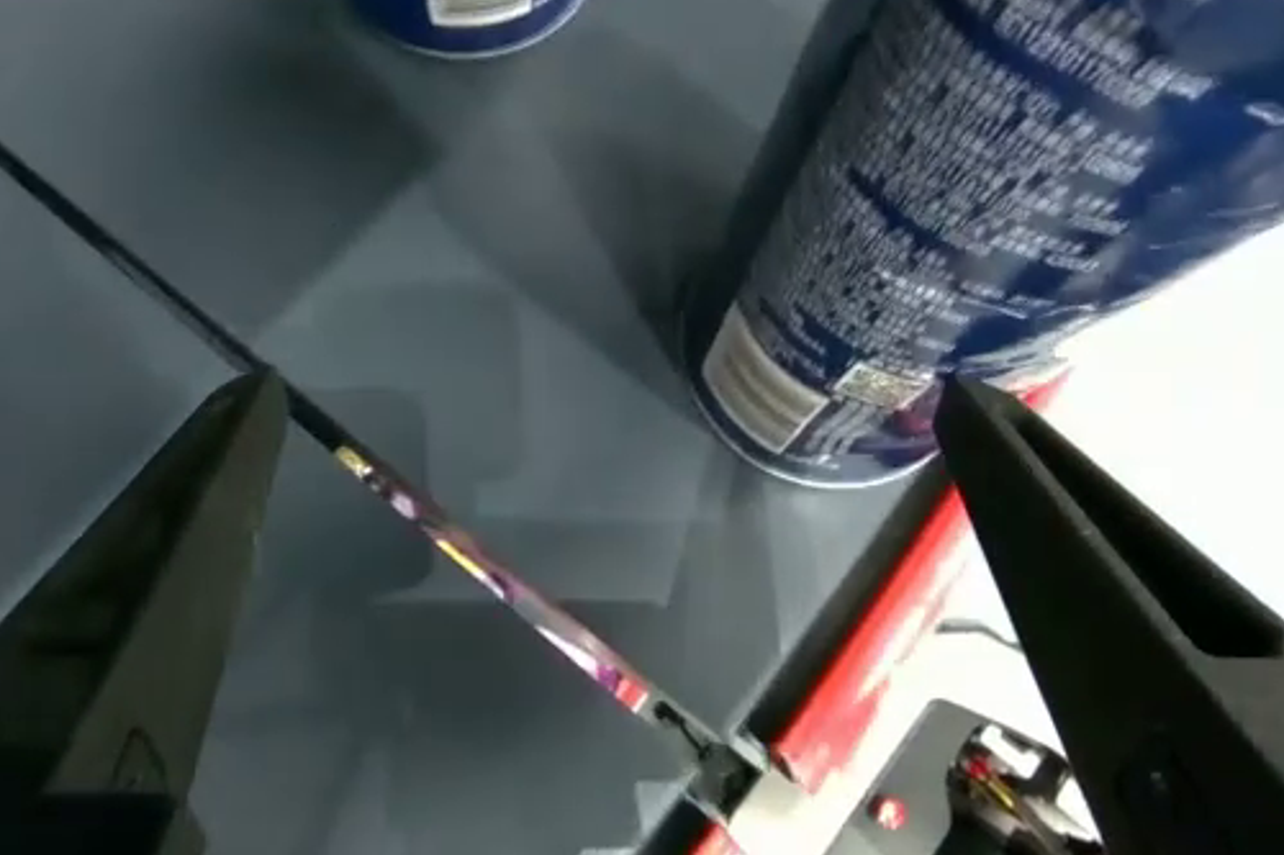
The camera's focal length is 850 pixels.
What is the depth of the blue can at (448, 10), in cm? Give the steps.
Actual span ≈ 5.5 cm
Edge pixels: (358, 10), (576, 10)
Apparent span = 576 − 358 = 218 px
Depth = focal length × actual span ÷ apparent span = 850 × 5.5 ÷ 218 = 21.4 cm
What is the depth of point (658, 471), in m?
0.185
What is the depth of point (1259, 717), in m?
0.072
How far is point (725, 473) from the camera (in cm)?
18.5
